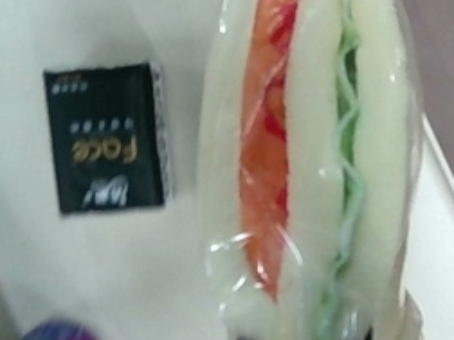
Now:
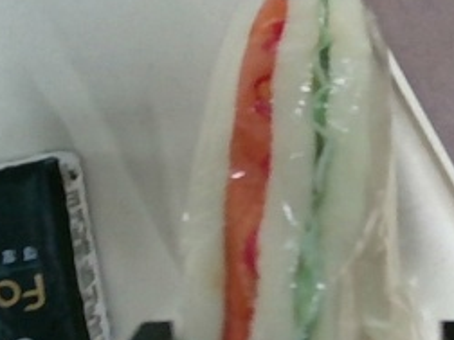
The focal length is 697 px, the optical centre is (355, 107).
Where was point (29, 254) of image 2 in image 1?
[128, 124]
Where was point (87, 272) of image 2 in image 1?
[162, 142]
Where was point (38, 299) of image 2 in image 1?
[132, 154]
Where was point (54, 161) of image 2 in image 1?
[147, 65]
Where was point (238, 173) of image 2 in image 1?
[270, 73]
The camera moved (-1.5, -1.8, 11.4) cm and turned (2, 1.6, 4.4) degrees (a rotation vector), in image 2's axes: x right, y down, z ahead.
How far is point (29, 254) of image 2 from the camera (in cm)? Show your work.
Match in image 1: (128, 124)
Lens distortion: small
Corrected for the turn = (128, 124) rotated by (-2, -1.6, -4.4) degrees = (109, 167)
Disparity in y = 167 - 254 = -87 px
Pixels from centre = 167 - 107 = 60 px
Depth = (focal length · move down - pixels from centre · move ahead) / disparity = (697 · (-1.8) - 60 · 11.4) / (-87) = (-1254.6 - 684) / (-87) = -1938.6 / (-87) = 22.3 cm
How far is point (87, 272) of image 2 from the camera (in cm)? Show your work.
Match in image 1: (162, 142)
Lens distortion: small
Corrected for the turn = (162, 142) rotated by (-2, -1.6, -4.4) degrees = (145, 182)
Disparity in y = 182 - 272 = -90 px
Pixels from centre = 182 - 107 = 75 px
Depth = (focal length · move down - pixels from centre · move ahead) / disparity = (697 · (-1.8) - 75 · 11.4) / (-90) = (-1254.6 - 855) / (-90) = -2109.6 / (-90) = 23.4 cm
